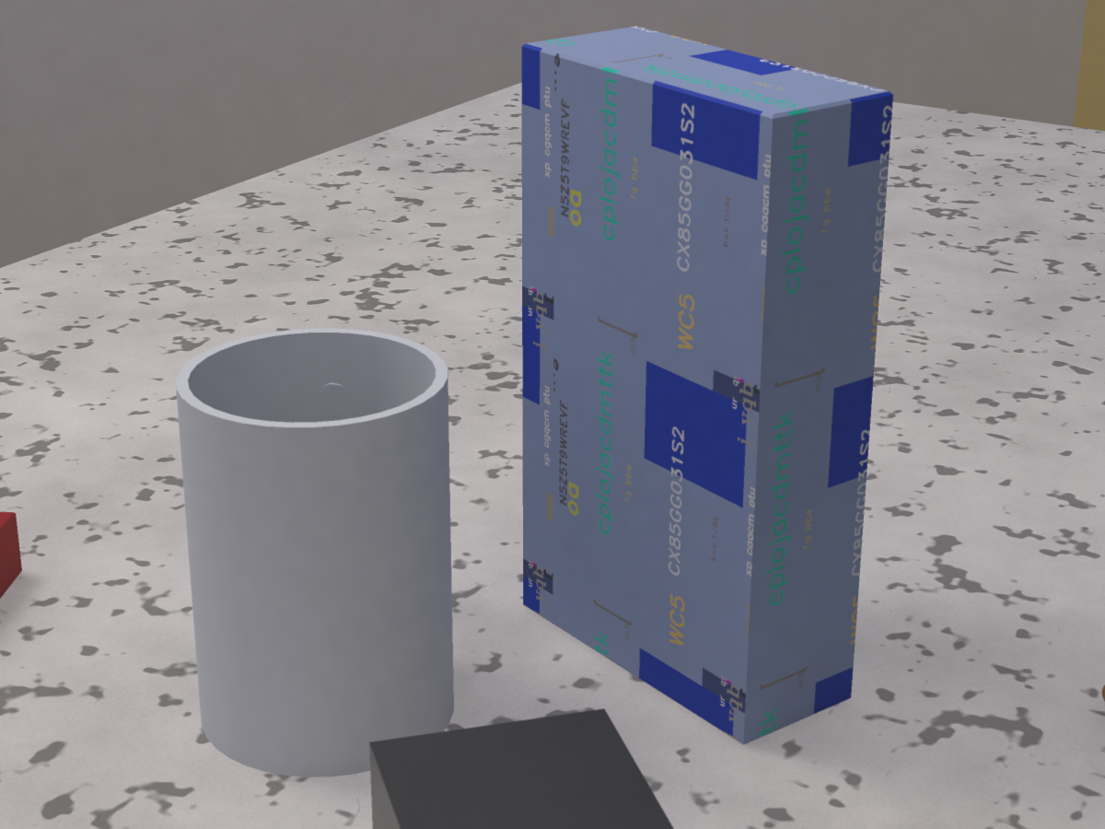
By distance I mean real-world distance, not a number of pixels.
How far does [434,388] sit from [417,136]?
2.026ft

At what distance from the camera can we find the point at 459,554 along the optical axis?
61.5 cm

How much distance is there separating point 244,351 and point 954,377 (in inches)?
13.16

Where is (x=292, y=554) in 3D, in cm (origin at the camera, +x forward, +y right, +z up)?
(47.6, -6.2, -3.4)

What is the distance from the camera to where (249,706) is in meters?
0.496

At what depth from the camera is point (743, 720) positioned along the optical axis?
0.510m

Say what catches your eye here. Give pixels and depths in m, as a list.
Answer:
- box (700, 365): 0.491 m

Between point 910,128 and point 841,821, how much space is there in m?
0.686

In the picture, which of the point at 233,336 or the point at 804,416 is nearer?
the point at 804,416

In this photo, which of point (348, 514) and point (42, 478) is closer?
point (348, 514)

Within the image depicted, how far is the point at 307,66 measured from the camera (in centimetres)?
333.9

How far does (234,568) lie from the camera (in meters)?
0.482

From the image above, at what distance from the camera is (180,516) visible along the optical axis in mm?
640

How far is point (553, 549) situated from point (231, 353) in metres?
0.111

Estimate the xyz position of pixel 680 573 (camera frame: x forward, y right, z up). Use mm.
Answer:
(518, 33, -41)

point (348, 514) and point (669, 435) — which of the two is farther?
point (669, 435)

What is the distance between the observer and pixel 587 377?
531 millimetres

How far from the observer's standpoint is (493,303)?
2.728ft
